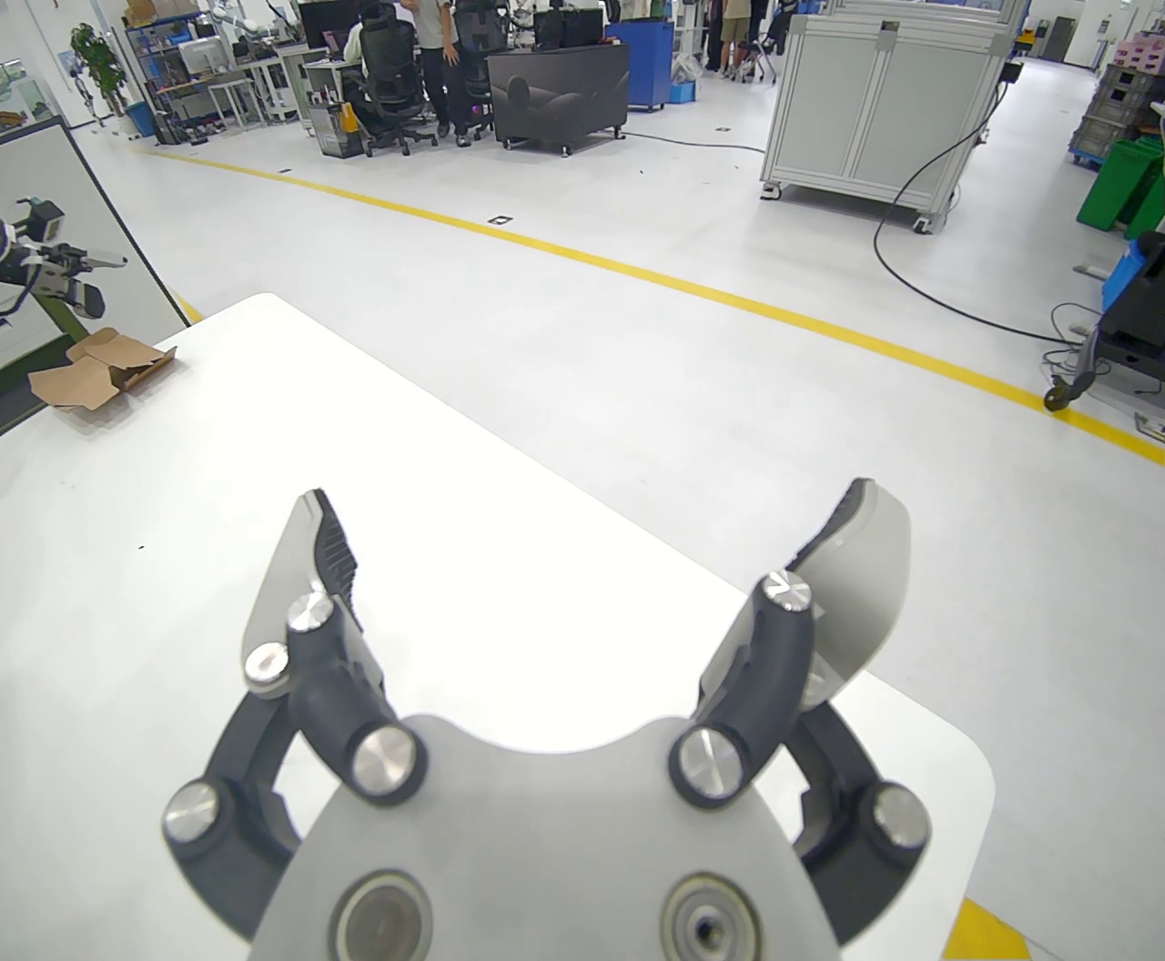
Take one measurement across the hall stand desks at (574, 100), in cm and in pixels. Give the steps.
Physical size: about 91.0 cm
Edges: (492, 108), (627, 95)
Apparent size = sqrt((627 - 492)^2 + (108 - 95)^2) = 136 px
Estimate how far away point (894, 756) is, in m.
0.24
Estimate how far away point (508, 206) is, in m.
2.47
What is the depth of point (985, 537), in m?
0.99
